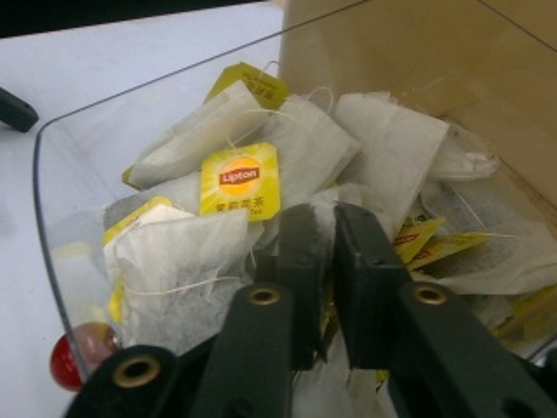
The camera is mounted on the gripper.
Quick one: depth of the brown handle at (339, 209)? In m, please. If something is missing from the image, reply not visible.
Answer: not visible
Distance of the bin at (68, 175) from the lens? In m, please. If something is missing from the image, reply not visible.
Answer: 0.282 m
